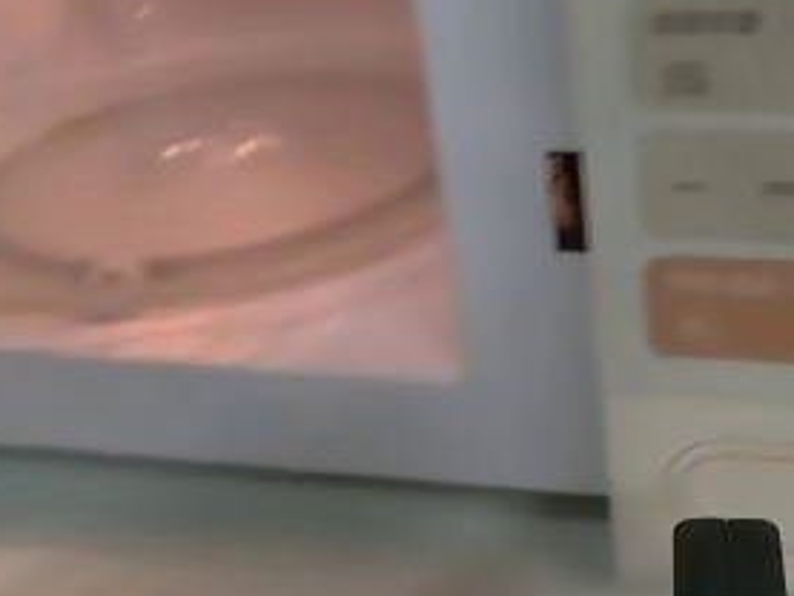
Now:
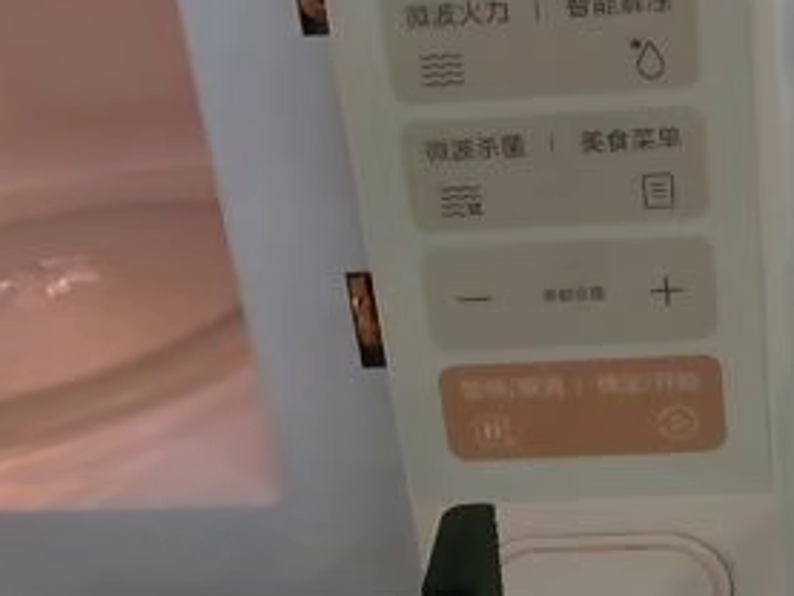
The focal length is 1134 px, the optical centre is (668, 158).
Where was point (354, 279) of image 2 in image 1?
[554, 158]
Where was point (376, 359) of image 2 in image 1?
[574, 243]
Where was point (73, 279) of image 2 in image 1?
[258, 144]
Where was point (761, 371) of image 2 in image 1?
out of view
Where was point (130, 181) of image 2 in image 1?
[310, 52]
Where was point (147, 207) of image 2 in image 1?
[327, 78]
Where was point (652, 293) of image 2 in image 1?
out of view
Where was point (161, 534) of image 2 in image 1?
[345, 401]
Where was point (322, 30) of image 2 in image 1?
out of view
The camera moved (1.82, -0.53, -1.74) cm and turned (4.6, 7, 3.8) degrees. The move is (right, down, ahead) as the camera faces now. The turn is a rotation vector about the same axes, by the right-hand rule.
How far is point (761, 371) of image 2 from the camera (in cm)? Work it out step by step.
Same point in image 1: out of view, so can't triangulate
Depth by eye ≈ 23.2 cm
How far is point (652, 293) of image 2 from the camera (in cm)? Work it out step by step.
Same point in image 1: out of view, so can't triangulate
Depth by eye ≈ 22.6 cm
